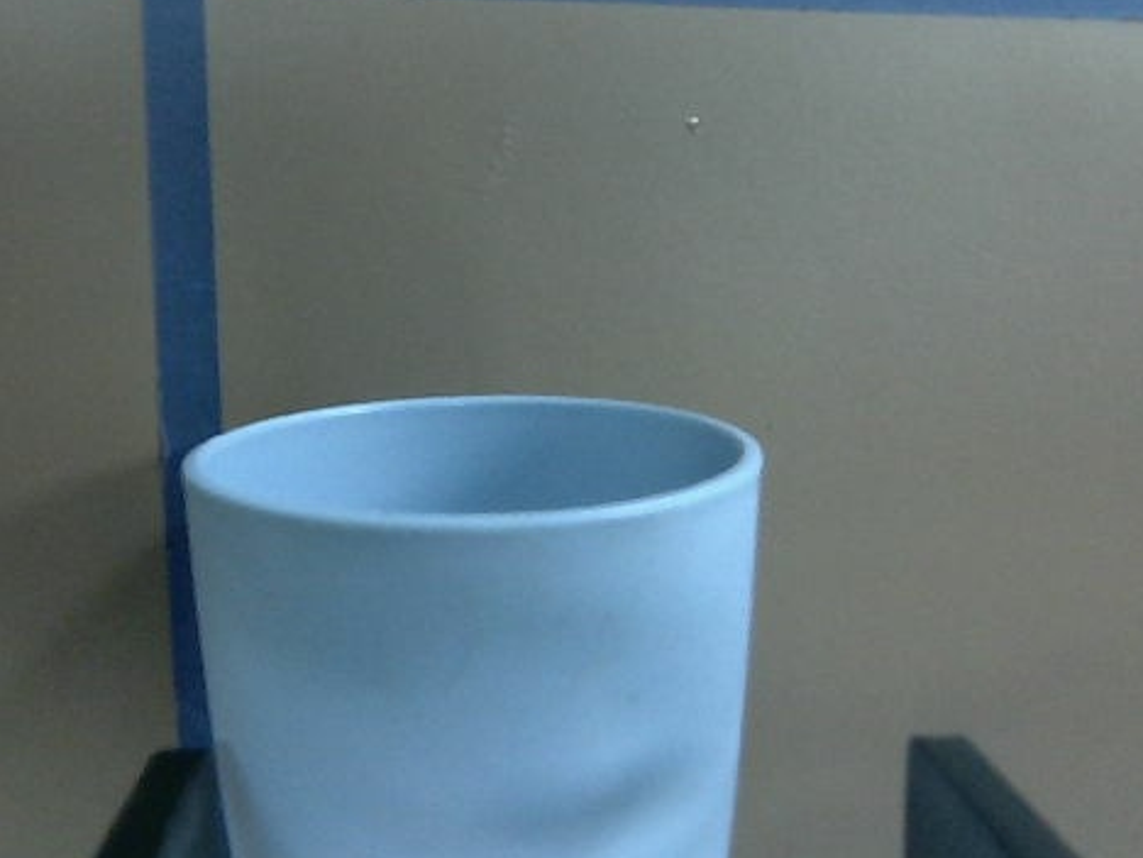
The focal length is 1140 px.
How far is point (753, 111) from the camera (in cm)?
21.6
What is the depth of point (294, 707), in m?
0.131
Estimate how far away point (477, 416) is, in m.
0.181
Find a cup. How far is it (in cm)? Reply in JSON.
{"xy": [477, 602], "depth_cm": 12.5}
